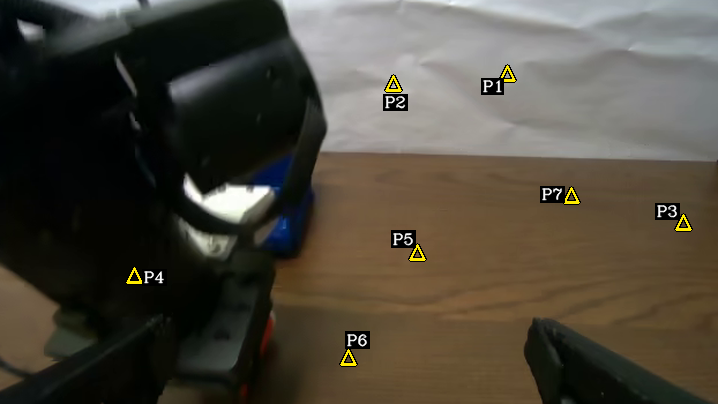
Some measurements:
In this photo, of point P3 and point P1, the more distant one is point P1.
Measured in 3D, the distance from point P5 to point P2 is 11 inches.
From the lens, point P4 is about 6 inches away.
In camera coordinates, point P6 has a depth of 11 inches.
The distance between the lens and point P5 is 15 inches.
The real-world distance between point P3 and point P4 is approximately 21 inches.
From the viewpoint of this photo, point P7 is 19 inches away.
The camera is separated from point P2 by 22 inches.
